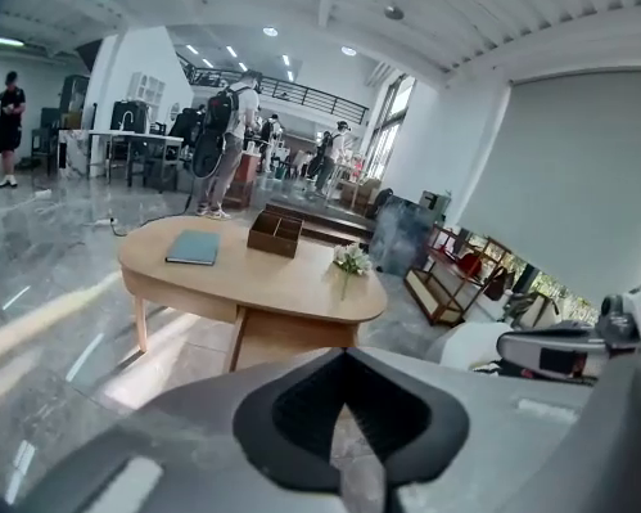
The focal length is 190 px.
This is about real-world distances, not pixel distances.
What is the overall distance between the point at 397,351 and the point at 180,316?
1.174 meters

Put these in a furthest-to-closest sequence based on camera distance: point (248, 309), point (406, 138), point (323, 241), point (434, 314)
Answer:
point (406, 138), point (323, 241), point (434, 314), point (248, 309)

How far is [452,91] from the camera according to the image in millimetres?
1730

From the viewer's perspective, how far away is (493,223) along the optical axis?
1308 millimetres

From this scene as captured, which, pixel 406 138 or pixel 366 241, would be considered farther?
pixel 406 138

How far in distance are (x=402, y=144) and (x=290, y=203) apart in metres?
2.331

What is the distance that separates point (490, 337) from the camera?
30.35 inches

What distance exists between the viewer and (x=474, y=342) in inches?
30.46

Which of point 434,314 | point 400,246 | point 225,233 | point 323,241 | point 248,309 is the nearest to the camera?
point 248,309

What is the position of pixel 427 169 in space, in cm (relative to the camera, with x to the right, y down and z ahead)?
(141.2, -117.4, 221.3)

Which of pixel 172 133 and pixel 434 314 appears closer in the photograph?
pixel 434 314

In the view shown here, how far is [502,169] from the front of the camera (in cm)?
123.2

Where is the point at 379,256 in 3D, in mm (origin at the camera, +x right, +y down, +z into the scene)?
(632, 3, 2009)

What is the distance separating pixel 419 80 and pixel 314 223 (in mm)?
2587

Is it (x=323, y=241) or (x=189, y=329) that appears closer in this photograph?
(x=189, y=329)

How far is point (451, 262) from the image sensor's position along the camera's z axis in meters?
1.446

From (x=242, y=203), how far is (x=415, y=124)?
3082mm

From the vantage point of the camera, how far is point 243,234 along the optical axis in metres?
0.820

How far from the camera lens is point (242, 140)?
64.26 inches

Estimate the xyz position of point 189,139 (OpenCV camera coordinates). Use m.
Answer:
(-2.245, -1.928, 2.653)

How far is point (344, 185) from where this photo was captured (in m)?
3.643

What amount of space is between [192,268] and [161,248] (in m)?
0.157

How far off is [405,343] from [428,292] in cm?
57.3
